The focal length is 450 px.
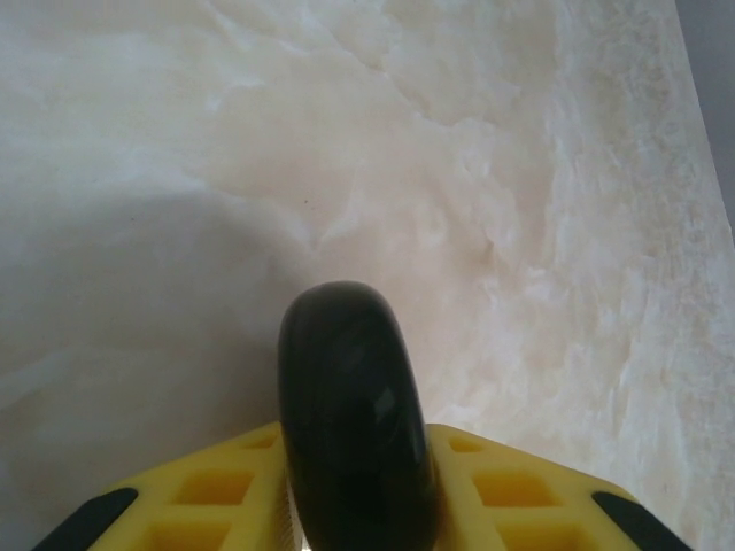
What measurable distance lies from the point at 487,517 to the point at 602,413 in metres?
0.169

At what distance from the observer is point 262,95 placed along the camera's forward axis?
0.108m

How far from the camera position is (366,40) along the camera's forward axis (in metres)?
0.134

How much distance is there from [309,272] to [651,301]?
229 mm

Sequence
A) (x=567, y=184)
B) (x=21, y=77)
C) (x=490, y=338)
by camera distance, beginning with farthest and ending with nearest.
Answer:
(x=567, y=184) → (x=490, y=338) → (x=21, y=77)

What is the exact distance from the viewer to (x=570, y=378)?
183 millimetres

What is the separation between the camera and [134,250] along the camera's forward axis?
0.085 metres

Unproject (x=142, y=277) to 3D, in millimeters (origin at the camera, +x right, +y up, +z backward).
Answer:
(-41, 0, -85)

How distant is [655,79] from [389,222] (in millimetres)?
305

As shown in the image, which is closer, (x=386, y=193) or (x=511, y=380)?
(x=386, y=193)

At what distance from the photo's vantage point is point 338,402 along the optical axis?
5.8cm

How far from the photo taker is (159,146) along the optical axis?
0.090m

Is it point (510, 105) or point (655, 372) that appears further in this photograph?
point (655, 372)

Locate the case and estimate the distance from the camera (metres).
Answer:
[357,431], 0.058 metres

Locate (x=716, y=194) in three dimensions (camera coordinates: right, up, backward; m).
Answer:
(0.311, 0.074, -0.390)

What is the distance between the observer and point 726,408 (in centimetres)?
32.0

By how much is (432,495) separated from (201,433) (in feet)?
0.156

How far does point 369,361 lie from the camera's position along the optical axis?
0.201 ft
